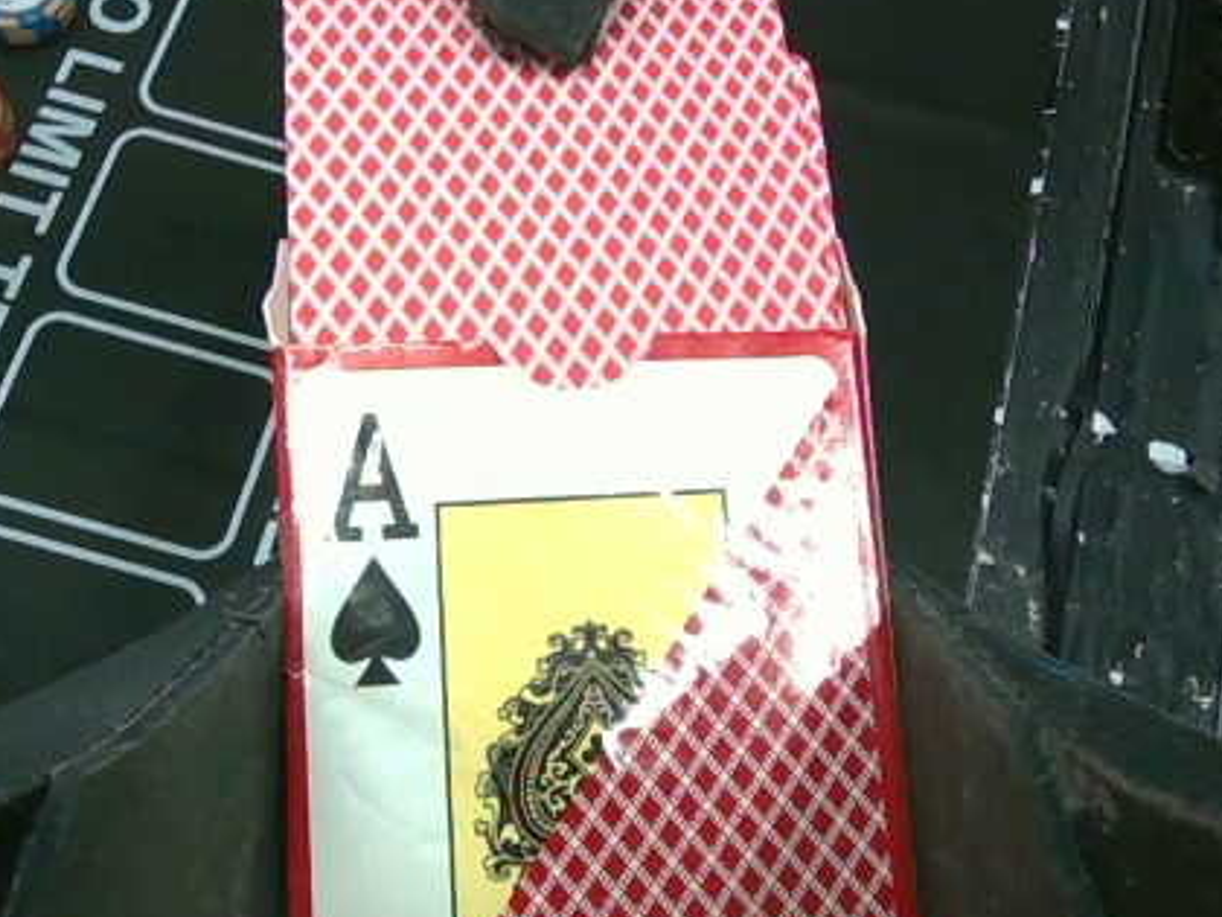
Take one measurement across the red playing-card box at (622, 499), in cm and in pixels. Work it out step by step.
Physical size: about 6.3 cm
Edges: (287, 511), (874, 491)
Size in the image = sqrt((874 - 287)^2 + (511 - 491)^2) = 587 px
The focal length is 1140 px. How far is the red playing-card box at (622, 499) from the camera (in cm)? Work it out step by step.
Distance from the camera = focal length * physical size / size in the image = 1140 * 6.3 / 587 = 12.2 cm
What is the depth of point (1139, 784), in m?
0.068
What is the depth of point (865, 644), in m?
0.121
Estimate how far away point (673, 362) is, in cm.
12.7
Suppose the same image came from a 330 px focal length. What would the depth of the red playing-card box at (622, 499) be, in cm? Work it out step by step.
Distance from the camera = focal length * physical size / size in the image = 330 * 6.3 / 587 = 3.5 cm
